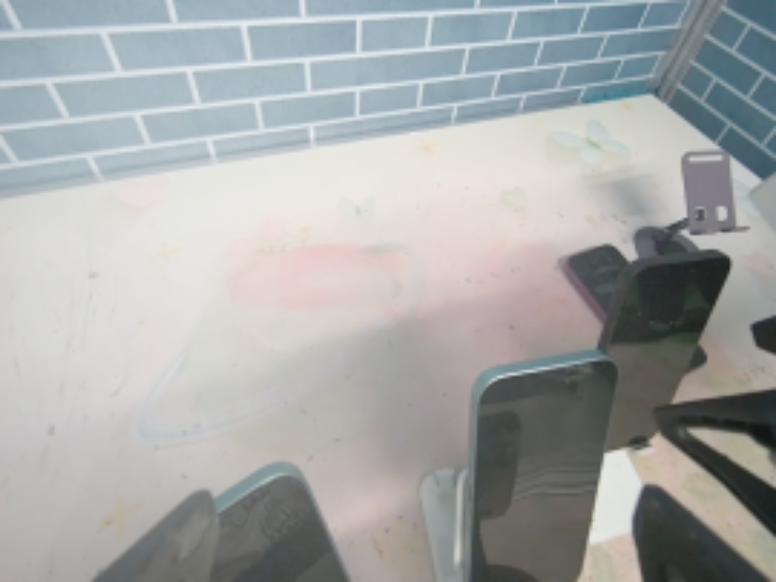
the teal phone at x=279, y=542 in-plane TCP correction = Left: 49mm and down: 61mm
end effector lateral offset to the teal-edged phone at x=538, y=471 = Right: 59mm
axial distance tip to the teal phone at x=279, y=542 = 31mm
